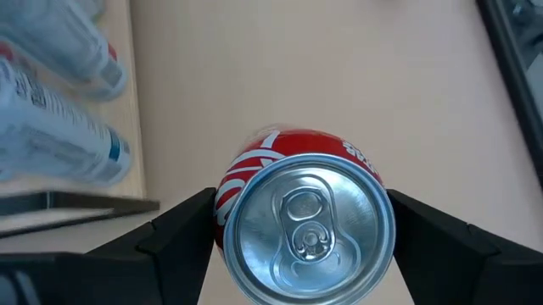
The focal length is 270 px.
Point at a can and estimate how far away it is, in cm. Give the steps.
Position in the image: (306, 231)
Opposite edges: (214, 214), (393, 216)
Apparent size = √((393 − 214)² + (216 − 214)²) = 179 px
Physical size ≈ 5.9 cm
Distance = focal length × physical size ÷ apparent size = 270 × 5.9 ÷ 179 = 8.9 cm
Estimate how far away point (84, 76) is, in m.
0.236
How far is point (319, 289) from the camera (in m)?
0.087
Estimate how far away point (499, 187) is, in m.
0.351
